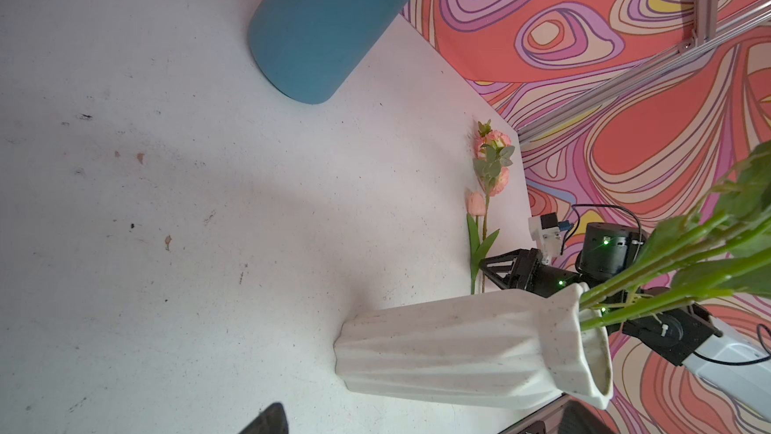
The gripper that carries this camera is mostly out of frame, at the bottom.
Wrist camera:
- pre-approach TCP alignment for the blue vase at (314, 34): left 0.100 m, up 0.133 m
- gap fingertips the toppled white vase at (499, 349): 0.103 m
